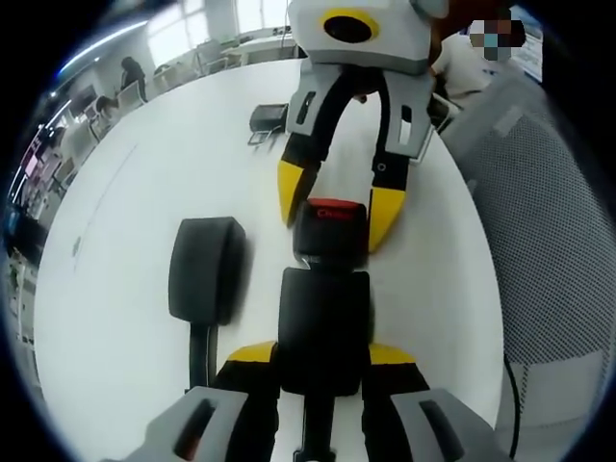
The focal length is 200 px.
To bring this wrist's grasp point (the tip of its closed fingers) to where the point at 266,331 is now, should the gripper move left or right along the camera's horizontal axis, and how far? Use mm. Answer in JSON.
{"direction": "left", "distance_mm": 38}

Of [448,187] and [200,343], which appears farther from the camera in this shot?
[448,187]

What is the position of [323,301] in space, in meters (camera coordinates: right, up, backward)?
(0.003, -0.028, -0.102)

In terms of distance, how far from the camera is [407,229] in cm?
16.1

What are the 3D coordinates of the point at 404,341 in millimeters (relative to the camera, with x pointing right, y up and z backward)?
(61, -66, -123)

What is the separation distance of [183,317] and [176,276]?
0.03m

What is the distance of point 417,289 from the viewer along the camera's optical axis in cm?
13.9

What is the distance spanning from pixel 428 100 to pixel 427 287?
13.6cm

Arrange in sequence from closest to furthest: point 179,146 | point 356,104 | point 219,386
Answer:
1. point 219,386
2. point 179,146
3. point 356,104

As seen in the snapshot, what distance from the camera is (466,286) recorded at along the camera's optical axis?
0.455ft

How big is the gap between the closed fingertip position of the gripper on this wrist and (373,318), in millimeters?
40

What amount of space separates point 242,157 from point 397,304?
0.21 metres

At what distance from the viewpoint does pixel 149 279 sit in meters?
0.14

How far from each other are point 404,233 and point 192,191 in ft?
0.70

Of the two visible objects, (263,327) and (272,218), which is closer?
(263,327)

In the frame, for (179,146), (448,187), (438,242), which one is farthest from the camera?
(179,146)

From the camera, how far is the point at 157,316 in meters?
0.12

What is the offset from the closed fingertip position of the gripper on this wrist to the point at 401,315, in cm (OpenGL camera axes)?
(5.7, 1.0, -1.5)

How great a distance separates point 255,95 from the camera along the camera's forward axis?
0.29 m

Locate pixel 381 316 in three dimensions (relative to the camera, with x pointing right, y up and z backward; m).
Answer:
(0.045, -0.048, -0.131)

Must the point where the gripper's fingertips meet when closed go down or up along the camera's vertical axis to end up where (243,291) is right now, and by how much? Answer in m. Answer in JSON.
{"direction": "up", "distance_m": 0.027}

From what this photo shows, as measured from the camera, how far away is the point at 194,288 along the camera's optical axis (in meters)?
0.11

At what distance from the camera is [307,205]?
13.7cm

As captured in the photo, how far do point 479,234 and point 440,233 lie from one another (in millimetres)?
56

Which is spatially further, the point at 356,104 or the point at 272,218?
the point at 356,104

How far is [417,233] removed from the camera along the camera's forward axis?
160 mm
